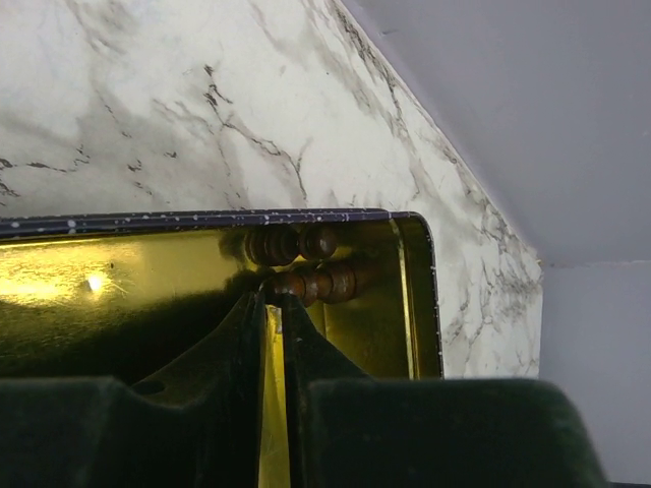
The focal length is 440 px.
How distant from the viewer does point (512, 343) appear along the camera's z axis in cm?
40.7

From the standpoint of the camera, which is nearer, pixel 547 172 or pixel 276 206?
pixel 276 206

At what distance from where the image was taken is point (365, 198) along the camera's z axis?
0.740 ft

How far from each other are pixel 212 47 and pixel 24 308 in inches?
4.10

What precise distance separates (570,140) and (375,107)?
0.160 meters

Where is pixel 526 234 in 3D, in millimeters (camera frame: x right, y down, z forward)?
(200, -10, 460)

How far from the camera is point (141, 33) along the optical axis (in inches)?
5.10

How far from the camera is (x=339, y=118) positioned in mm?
210

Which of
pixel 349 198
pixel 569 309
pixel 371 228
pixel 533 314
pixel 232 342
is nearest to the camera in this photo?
pixel 232 342

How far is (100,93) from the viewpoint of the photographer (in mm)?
118

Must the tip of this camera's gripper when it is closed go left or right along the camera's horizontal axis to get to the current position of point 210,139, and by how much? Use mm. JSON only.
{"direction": "left", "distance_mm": 22}

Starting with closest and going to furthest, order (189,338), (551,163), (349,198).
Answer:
(189,338)
(349,198)
(551,163)

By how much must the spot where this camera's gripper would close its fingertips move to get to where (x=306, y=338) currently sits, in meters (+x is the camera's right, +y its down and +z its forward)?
(0.014, 0.002, -0.048)

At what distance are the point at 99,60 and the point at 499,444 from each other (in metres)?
0.132

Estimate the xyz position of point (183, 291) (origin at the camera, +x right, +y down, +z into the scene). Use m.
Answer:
(-0.044, 0.015, 0.133)

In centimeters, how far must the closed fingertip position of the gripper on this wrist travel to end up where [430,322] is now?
5.4

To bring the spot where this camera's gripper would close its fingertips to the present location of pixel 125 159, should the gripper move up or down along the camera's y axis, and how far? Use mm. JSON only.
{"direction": "up", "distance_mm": 44}

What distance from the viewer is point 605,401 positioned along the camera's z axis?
1.541 ft

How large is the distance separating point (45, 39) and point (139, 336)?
0.271 ft

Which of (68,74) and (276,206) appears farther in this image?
(276,206)

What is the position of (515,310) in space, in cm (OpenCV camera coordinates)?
(17.3, 6.1, 41.8)

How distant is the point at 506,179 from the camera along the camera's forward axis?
37.2 centimetres

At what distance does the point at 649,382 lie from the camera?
0.456 m

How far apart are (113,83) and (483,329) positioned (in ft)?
1.034

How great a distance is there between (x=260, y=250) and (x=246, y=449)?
0.070 metres

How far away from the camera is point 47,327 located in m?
0.102

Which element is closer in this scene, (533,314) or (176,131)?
(176,131)
